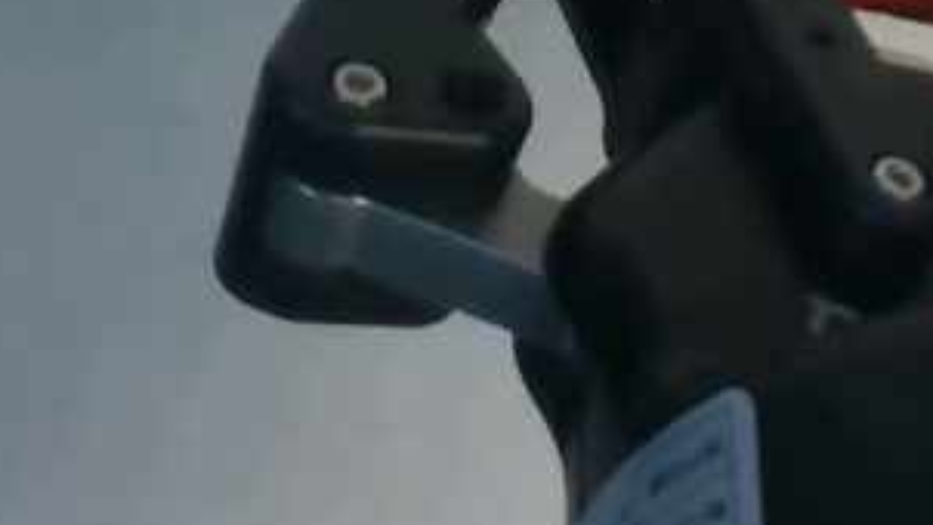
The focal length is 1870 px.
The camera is 0.306 meters above the table.
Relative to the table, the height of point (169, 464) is 0.000 meters.
